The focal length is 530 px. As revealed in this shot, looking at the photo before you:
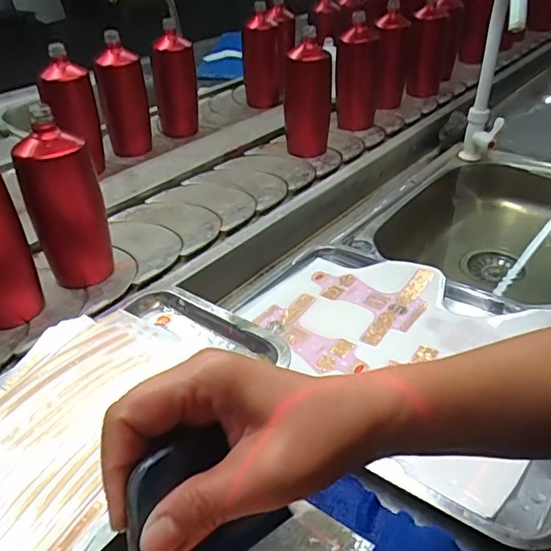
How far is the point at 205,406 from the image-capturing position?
0.215 meters

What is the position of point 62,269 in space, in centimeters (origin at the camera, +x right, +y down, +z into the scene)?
(-26.1, -0.8, 64.5)

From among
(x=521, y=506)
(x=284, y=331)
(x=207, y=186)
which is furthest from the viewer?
(x=207, y=186)

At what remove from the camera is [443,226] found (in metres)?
1.051

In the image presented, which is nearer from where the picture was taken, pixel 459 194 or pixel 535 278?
pixel 535 278

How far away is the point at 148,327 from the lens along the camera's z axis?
53.3 centimetres

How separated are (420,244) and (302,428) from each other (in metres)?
0.960

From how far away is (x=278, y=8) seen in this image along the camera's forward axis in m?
1.279

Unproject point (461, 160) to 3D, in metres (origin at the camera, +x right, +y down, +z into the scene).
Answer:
(0.353, -0.218, 1.001)

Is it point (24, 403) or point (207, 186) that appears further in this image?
point (207, 186)

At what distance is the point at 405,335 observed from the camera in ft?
1.908

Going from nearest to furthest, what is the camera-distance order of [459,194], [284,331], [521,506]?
1. [521,506]
2. [284,331]
3. [459,194]

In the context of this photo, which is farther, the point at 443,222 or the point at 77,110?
the point at 443,222

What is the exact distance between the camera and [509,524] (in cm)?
38.5

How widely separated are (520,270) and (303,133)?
0.457 meters

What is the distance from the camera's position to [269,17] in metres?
1.246

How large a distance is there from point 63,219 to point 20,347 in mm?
158

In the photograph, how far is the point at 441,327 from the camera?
1.950ft

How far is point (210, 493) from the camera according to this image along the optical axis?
0.204m

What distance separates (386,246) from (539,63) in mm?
779

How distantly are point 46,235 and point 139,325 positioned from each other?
18.8 centimetres

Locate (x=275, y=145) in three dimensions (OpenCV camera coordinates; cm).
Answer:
(-0.1, -25.2, 102.1)

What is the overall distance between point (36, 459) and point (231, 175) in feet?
1.996
